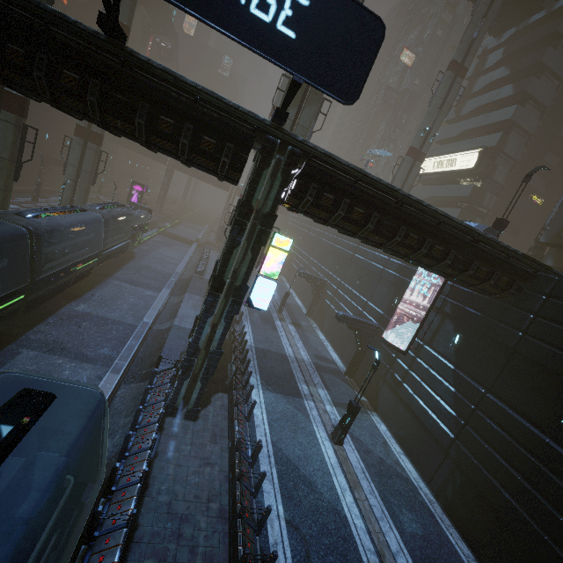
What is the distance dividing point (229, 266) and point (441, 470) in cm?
1471

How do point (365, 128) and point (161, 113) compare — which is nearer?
point (161, 113)

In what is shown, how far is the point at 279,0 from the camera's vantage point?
6.37 meters

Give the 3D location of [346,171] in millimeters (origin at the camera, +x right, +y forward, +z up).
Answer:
(2396, 10430, 4058)

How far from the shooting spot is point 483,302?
48.8 feet

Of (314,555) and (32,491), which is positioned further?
(314,555)

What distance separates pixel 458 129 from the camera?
3825 centimetres

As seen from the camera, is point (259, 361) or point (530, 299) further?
point (259, 361)

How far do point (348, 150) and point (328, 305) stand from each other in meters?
60.3

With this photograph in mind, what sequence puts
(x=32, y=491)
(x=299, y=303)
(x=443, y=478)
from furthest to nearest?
(x=299, y=303) > (x=443, y=478) > (x=32, y=491)

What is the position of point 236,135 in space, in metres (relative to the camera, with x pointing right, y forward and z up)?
(-1.44, 8.98, 4.67)

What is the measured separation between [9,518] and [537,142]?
48.5 m

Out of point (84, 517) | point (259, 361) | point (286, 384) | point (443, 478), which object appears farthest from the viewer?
point (259, 361)

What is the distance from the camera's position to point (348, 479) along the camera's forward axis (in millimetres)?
12906

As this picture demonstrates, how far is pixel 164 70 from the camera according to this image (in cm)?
752

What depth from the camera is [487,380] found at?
44.7 ft

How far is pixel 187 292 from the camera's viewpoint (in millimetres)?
26219

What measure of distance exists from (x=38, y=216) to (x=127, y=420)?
37.1 ft

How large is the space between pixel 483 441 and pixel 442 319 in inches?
258

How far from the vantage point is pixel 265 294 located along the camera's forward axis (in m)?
11.5

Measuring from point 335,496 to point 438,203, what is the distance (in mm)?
39015

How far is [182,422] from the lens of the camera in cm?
1224

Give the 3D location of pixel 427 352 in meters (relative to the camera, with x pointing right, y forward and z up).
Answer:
(8.85, 17.11, -4.30)
